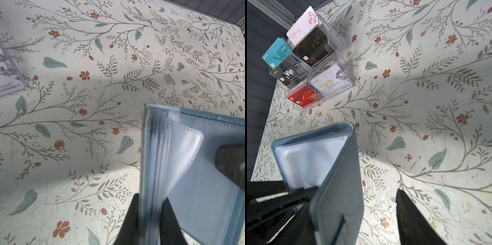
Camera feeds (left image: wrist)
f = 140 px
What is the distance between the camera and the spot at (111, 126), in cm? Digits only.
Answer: 22.9
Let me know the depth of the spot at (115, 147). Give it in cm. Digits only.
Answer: 22.0
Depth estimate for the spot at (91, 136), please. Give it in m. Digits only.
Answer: 0.218
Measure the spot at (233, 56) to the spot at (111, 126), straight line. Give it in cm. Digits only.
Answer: 47.5
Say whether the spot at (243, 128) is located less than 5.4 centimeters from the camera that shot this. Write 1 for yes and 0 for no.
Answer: 0
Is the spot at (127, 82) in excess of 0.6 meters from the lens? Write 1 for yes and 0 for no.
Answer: 0
